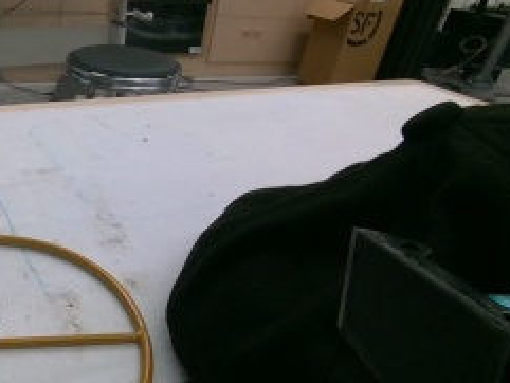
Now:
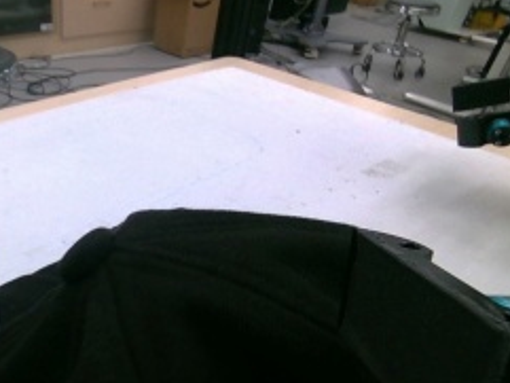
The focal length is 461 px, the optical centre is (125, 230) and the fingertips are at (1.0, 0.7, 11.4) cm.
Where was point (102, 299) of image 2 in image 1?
[465, 138]
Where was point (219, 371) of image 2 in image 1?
out of view
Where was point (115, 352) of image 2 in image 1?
[494, 161]
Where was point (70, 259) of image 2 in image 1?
[418, 123]
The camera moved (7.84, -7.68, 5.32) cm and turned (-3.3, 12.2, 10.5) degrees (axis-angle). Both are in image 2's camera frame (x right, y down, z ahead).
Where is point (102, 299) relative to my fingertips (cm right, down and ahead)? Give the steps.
Same point in image 1: (465, 138)
Lens distortion: small
With the camera's turn undone = (465, 138) rotated by (3.3, -12.2, -10.5) degrees = (315, 76)
Disparity in y = 76 − 299 = -223 px
Pixels from centre = 76 − 230 = -154 px
Depth = (focal length × move down − pixels from centre × move ahead) / disparity = (461 × (-7.68) − (-154) × 5.32) / (-223) = (-3540.48 − (-819.28)) / (-223) = -2721.2 / (-223) = 12.2 cm
Right of the camera = (x − centre x) × depth / focal length = (102 − 125) × 12.2 / 461 = -0.6 cm
Down from the camera = (y − centre y) × depth / focal length = (299 − 230) × 12.2 / 461 = 1.8 cm
Offset = (right, down, depth) − fingertips = (-0.6, 1.8, 12.2) − (1.0, 0.7, 11.4) = (-1.6, 1.1, 0.8) cm
Is that point where the fingertips would close? maybe
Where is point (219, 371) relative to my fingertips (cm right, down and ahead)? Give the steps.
Same point in image 1: out of view, so can't triangulate
Estimated depth ≈ 10.2 cm
Right of the camera = (x − centre x) × depth / focal length = (219 − 125) × 10.2 / 461 = 2.1 cm
Down from the camera = (y − centre y) × depth / focal length = (371 − 230) × 10.2 / 461 = 3.1 cm
Offset = (right, down, depth) − fingertips = (2.1, 3.1, 10.2) − (1.0, 0.7, 11.4) = (1.1, 2.4, -1.2) cm
Is that point where the fingertips would close? no
